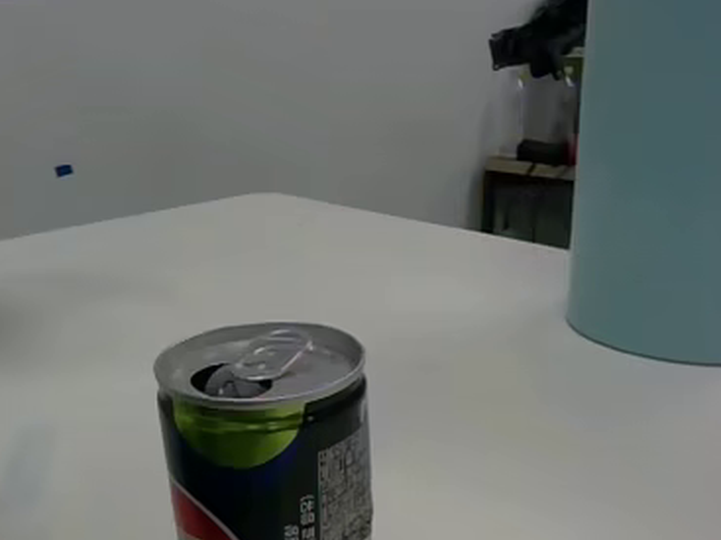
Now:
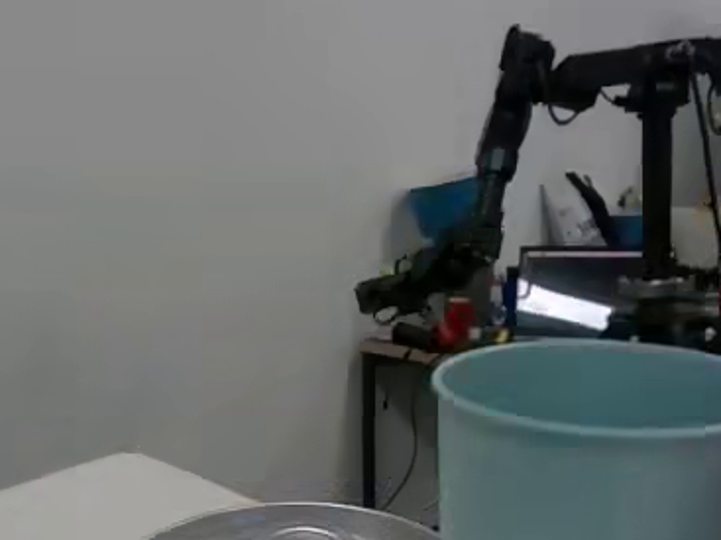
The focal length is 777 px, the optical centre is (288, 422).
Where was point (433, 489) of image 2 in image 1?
hidden
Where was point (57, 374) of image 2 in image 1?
[187, 163]
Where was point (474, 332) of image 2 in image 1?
hidden
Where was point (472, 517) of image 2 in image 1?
[618, 41]
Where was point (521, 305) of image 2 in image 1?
hidden
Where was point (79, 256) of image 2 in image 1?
[209, 43]
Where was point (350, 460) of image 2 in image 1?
hidden
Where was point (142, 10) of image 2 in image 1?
out of view
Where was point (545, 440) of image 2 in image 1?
out of view
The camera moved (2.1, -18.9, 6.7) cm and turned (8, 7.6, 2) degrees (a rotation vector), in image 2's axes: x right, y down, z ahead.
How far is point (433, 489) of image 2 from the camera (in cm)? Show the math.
In image 1: hidden, so can't triangulate
Estimated depth: about 231.9 cm
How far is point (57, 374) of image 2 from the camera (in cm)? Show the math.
In image 1: (187, 163)
Lens distortion: small
Without the rotation = (187, 163) rotated by (-8, -7.6, -2) degrees = (78, 279)
Parallax in y = 279 - 374 = -95 px
Pixels from centre = 279 - 422 = -143 px
Depth = (focal length * move down - pixels from centre * move ahead) / parallax = (777 * (-18.9) - (-143) * 6.7) / (-95) = (-14685.3 - (-958.1)) / (-95) = -13727.2 / (-95) = 144.5 cm
